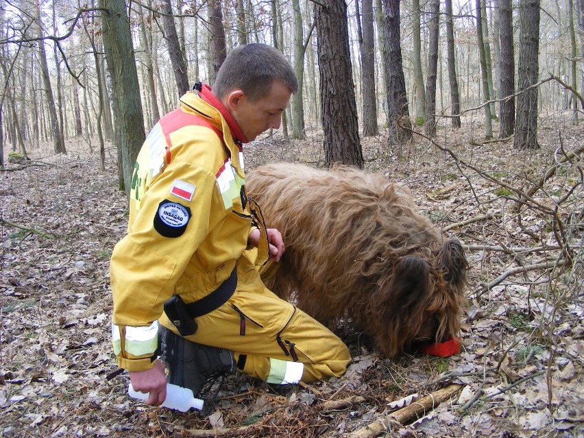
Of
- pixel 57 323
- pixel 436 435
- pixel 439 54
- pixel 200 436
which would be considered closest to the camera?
pixel 436 435

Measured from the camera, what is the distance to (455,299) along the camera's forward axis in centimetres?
313

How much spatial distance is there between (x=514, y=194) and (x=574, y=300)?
5.15ft

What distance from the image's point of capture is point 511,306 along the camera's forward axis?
11.6 feet

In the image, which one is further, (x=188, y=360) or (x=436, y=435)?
(x=188, y=360)

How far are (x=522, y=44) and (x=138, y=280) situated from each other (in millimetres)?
9820

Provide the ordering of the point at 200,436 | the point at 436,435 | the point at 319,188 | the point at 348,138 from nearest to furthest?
the point at 436,435
the point at 200,436
the point at 319,188
the point at 348,138

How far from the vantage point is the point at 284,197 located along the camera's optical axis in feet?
12.6

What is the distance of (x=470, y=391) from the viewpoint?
2646 mm

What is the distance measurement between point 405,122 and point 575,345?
1927 mm

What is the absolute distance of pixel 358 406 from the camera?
293cm

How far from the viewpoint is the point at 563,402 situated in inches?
86.4

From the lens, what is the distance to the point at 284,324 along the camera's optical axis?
3.18 meters

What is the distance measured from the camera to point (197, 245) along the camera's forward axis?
7.61ft

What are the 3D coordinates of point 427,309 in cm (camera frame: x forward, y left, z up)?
(308, -92, -62)

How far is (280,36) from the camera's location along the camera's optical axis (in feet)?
69.7

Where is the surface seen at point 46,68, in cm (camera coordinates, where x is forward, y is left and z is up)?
(1962, 1061, 650)

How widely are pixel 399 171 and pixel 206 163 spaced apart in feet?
20.4

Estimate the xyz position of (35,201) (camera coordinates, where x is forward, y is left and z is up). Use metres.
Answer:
(9.97, 5.63, 0.38)

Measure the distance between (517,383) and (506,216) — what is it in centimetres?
307

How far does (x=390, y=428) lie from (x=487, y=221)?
8.45ft

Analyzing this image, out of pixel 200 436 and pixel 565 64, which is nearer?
pixel 200 436

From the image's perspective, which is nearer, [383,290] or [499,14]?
[383,290]
